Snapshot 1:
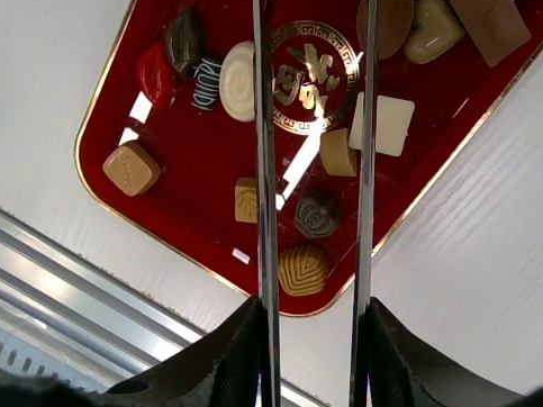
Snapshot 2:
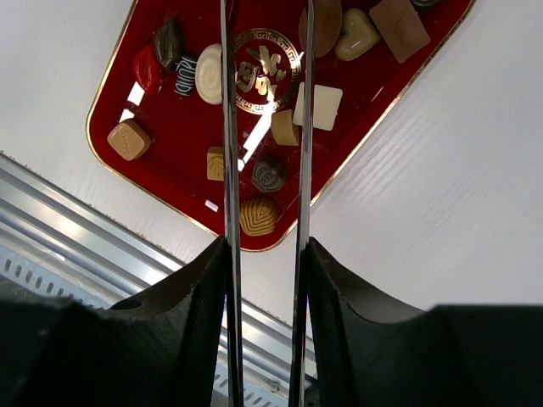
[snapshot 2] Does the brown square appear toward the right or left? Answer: right
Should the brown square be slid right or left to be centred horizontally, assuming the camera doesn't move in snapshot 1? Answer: left
